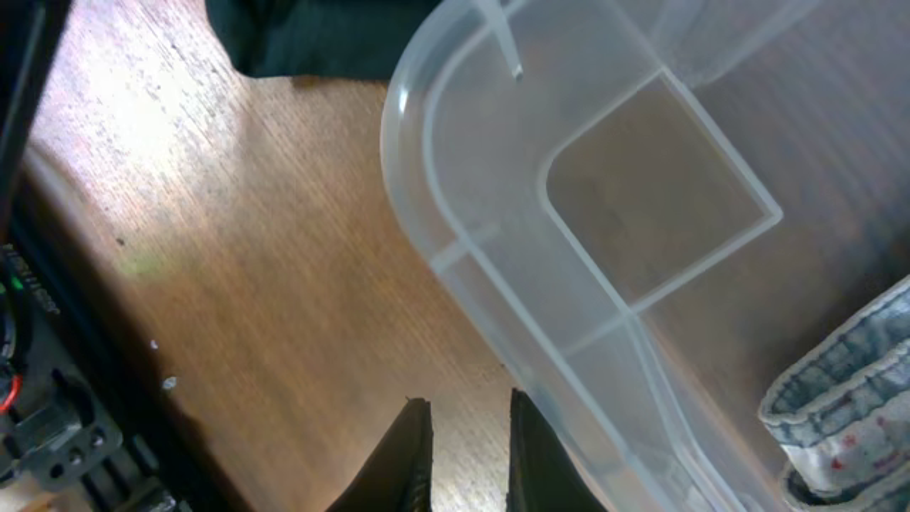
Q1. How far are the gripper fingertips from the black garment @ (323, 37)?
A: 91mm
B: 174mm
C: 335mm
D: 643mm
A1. B

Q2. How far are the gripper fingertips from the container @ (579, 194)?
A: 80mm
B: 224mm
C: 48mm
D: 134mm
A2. D

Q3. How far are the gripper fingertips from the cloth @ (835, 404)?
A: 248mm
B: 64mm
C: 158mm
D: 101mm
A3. C

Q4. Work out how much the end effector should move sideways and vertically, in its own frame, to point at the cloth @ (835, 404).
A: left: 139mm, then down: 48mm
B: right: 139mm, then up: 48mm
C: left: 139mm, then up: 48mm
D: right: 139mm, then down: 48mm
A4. D

